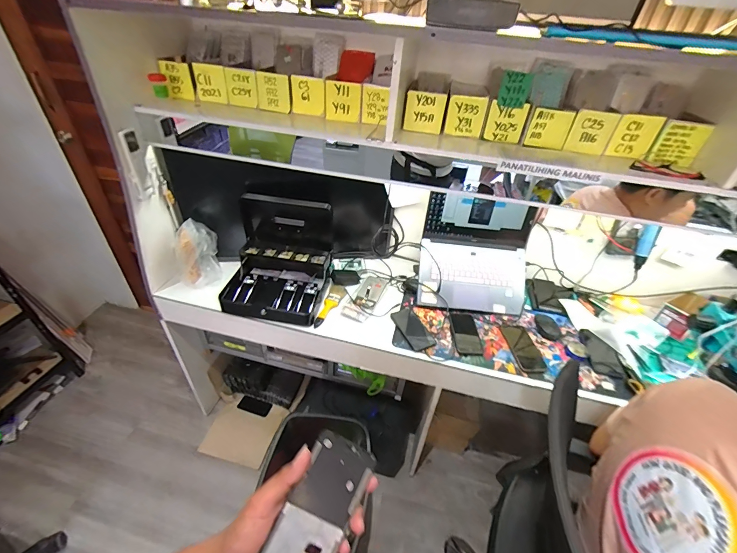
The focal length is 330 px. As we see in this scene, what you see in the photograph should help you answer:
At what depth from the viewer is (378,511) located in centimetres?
125.8

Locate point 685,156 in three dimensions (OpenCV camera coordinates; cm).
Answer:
(71.8, -27.3, 74.9)

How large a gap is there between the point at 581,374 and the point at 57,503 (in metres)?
1.793

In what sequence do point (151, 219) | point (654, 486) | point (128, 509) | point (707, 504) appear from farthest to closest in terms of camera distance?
point (128, 509) > point (151, 219) > point (654, 486) > point (707, 504)

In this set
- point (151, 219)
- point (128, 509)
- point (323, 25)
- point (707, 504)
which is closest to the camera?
point (707, 504)

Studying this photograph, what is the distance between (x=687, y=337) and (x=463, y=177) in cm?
185.0

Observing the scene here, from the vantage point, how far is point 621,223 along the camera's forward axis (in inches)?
39.30

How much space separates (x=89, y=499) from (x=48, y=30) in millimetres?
1502

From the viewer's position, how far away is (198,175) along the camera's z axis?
0.986m

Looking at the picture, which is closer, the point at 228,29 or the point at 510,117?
the point at 510,117

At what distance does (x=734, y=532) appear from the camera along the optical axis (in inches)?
18.75

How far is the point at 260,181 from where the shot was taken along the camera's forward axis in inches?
43.90

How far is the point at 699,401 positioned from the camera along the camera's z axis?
0.597m

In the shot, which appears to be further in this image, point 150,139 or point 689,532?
point 150,139

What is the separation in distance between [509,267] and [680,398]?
55.4 cm

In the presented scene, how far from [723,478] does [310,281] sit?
1.013 m

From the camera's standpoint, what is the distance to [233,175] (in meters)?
1.043

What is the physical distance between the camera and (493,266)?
110.3 cm

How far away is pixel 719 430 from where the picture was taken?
55.0 cm

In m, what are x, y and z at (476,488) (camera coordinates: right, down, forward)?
(0.453, 0.890, 1.387)

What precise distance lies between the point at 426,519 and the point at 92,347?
1711 millimetres

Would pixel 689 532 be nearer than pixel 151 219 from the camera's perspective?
Yes

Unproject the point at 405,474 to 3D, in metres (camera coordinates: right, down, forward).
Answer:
(0.162, 0.854, 1.430)
